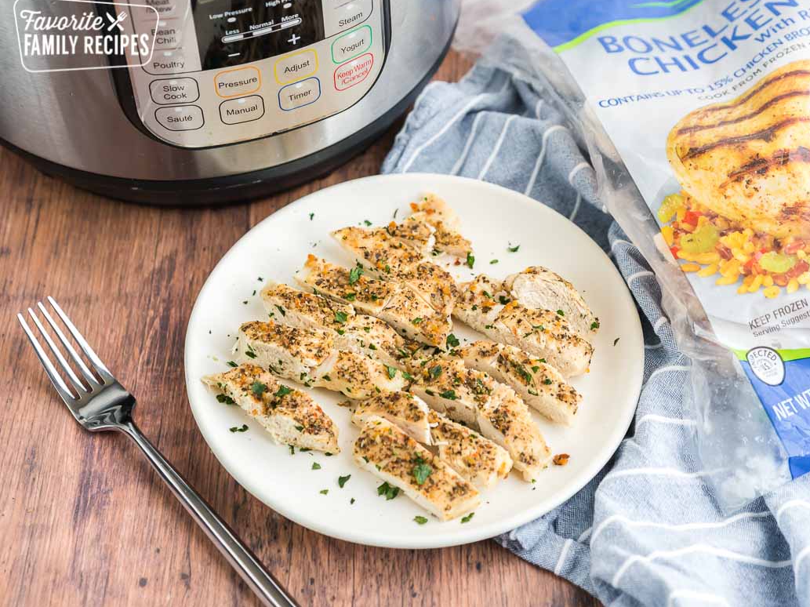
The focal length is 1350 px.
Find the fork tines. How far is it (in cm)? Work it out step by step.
Pixel: (63, 363)
Edge pixels: (31, 307), (93, 392)
Apparent size = √((93 − 31)² + (392 − 307)²) = 105 px
True size ≈ 4.9 cm
Distance from the camera = focal length × true size ÷ apparent size = 1350 × 4.9 ÷ 105 = 63.0 cm
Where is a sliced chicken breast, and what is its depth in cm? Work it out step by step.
Pixel: (314, 361)
Edge pixels: (239, 336), (403, 387)
Apparent size = √((403 − 239)² + (387 − 336)²) = 172 px
True size ≈ 7.9 cm
Distance from the camera = focal length × true size ÷ apparent size = 1350 × 7.9 ÷ 172 = 62.0 cm
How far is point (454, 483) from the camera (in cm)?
57.3
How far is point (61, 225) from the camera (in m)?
0.71
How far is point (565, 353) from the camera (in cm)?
62.4
